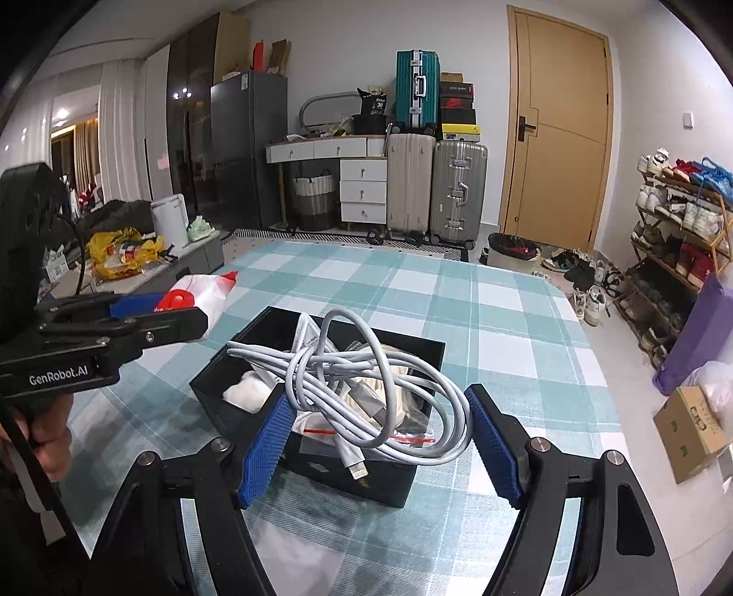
<question>Tell me how far into the scene the surface at (254,438) sits, measured from the camera.</question>
<answer>approximately 3.0 inches</answer>
<question>From the camera, how far is the surface at (526,424)?</question>
<answer>approximately 9.3 inches</answer>
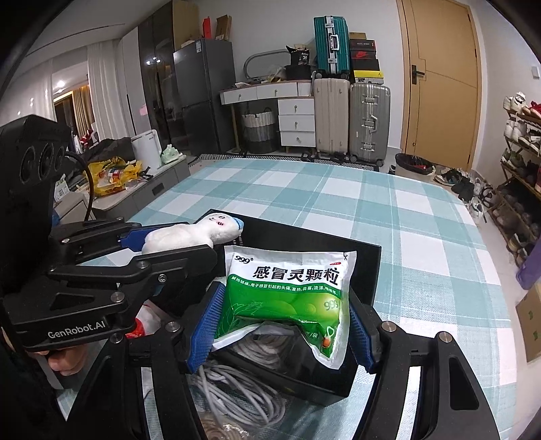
<question>Tell me how far into the scene the surface at (126,260) sits, measured from the camera.</question>
<answer>approximately 10.4 inches</answer>
<question>From the camera, how far is the surface at (153,207)?</question>
<answer>approximately 15.5 inches</answer>
